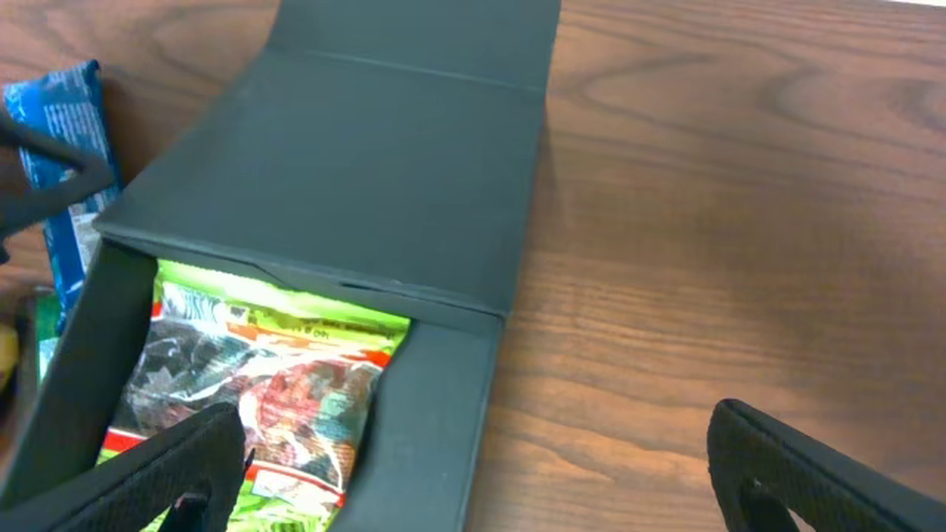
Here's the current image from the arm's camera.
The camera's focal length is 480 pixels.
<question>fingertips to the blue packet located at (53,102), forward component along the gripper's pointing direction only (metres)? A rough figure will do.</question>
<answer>0.23</answer>
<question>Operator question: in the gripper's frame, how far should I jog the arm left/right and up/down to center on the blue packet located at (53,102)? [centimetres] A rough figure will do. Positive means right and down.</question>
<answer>(-26, -4)</answer>
